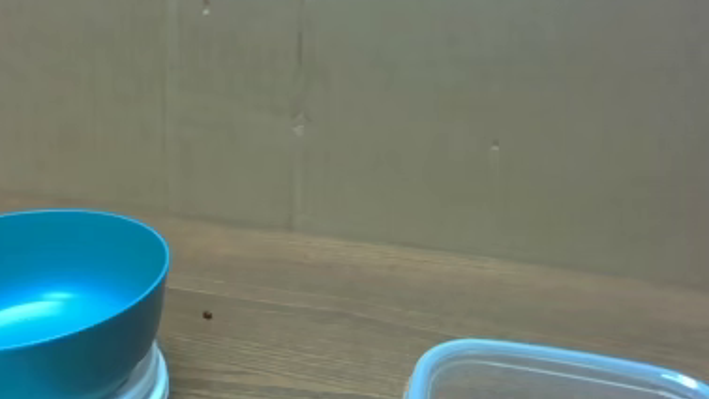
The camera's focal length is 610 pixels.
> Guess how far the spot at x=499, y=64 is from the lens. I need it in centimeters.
about 56.7 cm
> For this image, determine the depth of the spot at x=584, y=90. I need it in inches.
about 22.1 in
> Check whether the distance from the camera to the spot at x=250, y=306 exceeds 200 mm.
yes
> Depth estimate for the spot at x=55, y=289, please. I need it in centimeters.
about 38.9 cm
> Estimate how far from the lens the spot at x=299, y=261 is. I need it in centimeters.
about 58.0 cm
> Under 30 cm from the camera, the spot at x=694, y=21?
no
